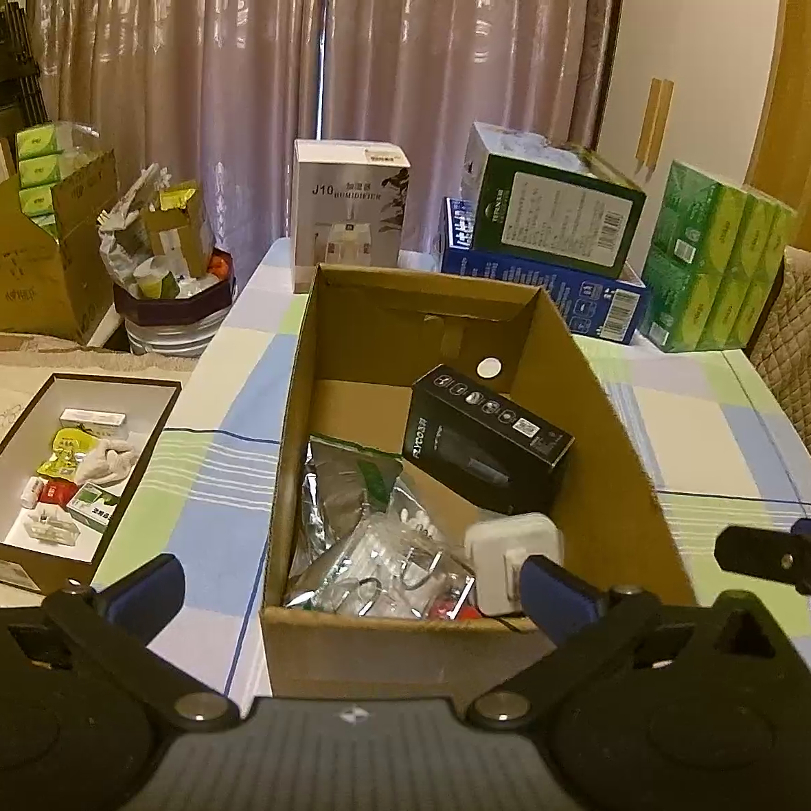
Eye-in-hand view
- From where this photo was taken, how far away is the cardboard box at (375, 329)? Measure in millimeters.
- 480 millimeters, roughly.
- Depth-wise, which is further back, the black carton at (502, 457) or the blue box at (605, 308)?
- The farther one is the blue box.
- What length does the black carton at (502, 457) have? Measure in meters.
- Around 0.13 meters, longest side.
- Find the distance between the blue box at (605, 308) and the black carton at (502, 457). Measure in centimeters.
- They're about 37 centimeters apart.
